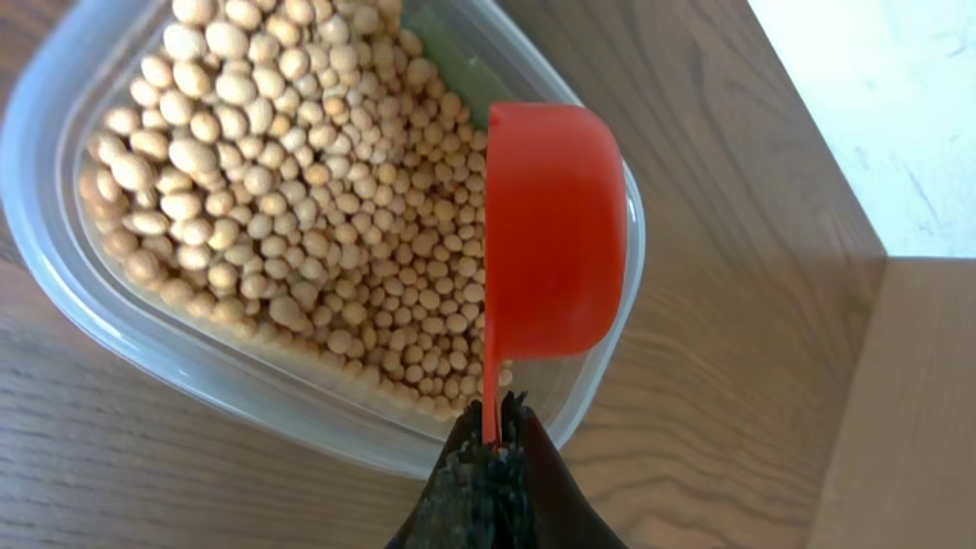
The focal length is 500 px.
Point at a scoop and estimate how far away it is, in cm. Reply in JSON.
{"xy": [554, 185], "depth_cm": 9.6}
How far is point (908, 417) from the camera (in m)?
0.460
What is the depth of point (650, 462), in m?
0.317
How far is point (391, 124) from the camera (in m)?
0.141
